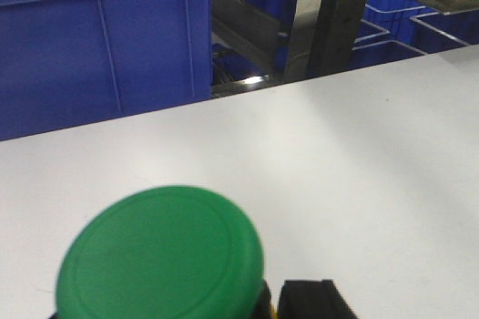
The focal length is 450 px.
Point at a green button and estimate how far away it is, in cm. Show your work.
Position in the image: (159, 273)
Endpoints: (56, 299), (263, 260)
Span in pixels = √((263 − 56)² + (299 − 260)²) = 211 px
Actual span ≈ 3.7 cm
Distance from the camera = focal length × actual span / span in pixels = 450 × 3.7 / 211 = 7.9 cm
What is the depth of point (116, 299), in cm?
7.4
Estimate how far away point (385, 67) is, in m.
0.60
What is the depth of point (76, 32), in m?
0.51
